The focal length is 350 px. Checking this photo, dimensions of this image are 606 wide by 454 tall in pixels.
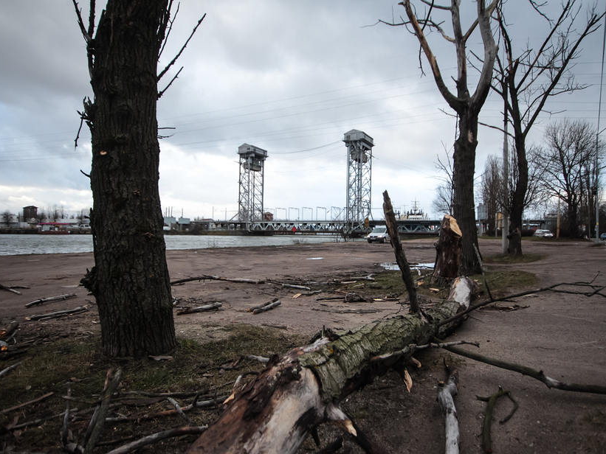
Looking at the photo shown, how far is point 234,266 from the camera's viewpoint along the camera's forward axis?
39.5 ft

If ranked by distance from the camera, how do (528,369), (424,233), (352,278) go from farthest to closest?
(424,233) → (352,278) → (528,369)

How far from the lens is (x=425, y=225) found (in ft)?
211

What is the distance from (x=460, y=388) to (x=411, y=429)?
0.69m

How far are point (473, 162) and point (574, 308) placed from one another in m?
4.44

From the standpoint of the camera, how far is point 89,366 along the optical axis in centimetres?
277

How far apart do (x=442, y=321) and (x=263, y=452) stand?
263 centimetres

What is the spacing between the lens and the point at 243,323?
434 centimetres

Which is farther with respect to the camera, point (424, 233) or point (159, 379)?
point (424, 233)

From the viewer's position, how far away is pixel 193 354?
3.10 metres

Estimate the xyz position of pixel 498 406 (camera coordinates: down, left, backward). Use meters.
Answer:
(1.19, -1.30, -2.28)

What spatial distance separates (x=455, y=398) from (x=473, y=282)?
398 cm

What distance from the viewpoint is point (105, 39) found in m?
2.96

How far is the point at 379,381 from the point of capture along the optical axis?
8.89 ft

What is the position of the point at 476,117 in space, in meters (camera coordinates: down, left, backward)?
(-2.67, -4.24, -8.44)

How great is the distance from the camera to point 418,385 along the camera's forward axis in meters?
2.64

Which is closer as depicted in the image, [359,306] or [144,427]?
[144,427]

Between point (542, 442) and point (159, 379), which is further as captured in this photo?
point (159, 379)

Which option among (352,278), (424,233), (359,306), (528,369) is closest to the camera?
(528,369)

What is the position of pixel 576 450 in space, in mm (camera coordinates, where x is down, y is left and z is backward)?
(1163, -1417, -1774)

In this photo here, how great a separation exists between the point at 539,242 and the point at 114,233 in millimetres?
34913

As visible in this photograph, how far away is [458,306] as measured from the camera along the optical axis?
4559mm

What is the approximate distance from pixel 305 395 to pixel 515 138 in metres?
14.7
